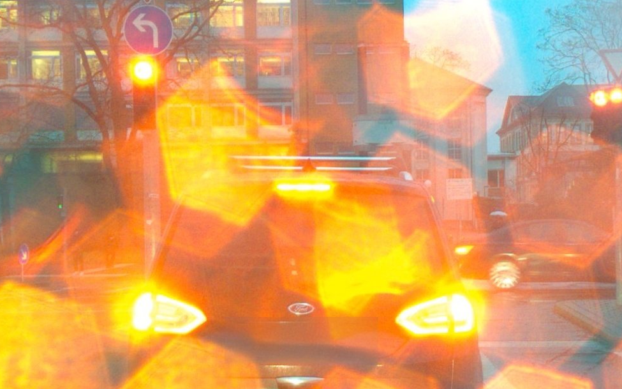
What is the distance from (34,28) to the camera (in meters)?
12.5

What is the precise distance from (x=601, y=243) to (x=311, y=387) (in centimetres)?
852

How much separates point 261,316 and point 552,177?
8.39m

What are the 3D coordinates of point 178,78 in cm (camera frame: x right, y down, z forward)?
(-162, -136, 1283)

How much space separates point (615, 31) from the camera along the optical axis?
12250 mm

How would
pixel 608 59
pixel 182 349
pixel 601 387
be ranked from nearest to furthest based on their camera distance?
pixel 182 349 → pixel 601 387 → pixel 608 59

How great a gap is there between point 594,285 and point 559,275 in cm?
44

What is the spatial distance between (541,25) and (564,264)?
14.6 ft

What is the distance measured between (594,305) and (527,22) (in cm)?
492

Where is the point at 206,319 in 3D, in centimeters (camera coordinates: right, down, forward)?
(-48, 54, 472)

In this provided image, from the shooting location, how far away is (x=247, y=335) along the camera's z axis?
4.68 metres

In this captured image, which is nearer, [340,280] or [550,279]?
[340,280]

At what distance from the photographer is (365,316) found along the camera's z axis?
471 centimetres

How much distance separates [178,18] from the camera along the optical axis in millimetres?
12751

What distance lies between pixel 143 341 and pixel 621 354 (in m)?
8.78

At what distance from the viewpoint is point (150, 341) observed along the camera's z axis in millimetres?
4699

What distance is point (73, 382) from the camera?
28.9ft

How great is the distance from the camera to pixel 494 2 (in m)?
15.5

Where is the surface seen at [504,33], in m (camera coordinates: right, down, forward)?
(2.97, -2.35, 15.68)

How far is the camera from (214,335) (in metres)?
4.69

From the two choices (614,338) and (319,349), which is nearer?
(319,349)

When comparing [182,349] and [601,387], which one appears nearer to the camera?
[182,349]

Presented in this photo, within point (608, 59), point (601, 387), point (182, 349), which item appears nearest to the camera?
point (182, 349)
